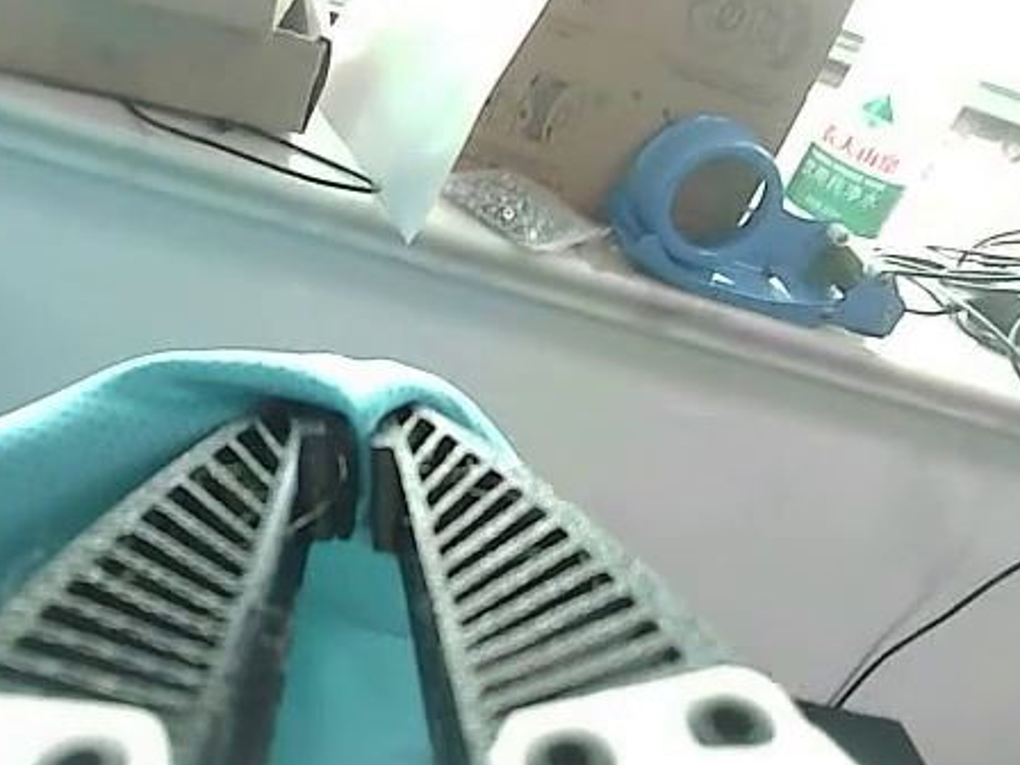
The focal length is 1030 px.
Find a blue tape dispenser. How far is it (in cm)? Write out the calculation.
Location: (788, 267)
Opposite edges: (644, 148), (815, 325)
Apparent size = sqrt((815 - 644)^2 + (325 - 148)^2) = 246 px
True size ≈ 13.4 cm
Depth = focal length * true size / apparent size = 1030 * 13.4 / 246 = 56.1 cm
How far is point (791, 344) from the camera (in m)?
0.562
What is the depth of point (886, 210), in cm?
59.3
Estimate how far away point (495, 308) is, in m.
0.552
